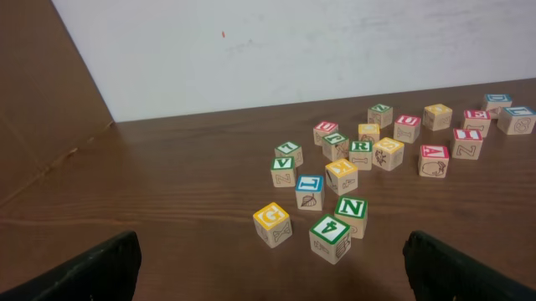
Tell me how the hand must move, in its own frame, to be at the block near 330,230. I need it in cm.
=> Right: 6cm / down: 11cm / forward: 13cm
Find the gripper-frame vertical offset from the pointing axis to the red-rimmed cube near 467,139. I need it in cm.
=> Down: 7cm
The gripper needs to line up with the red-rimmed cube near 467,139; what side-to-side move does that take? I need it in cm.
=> Right: 25cm
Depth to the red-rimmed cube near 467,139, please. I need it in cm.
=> Roughly 35cm
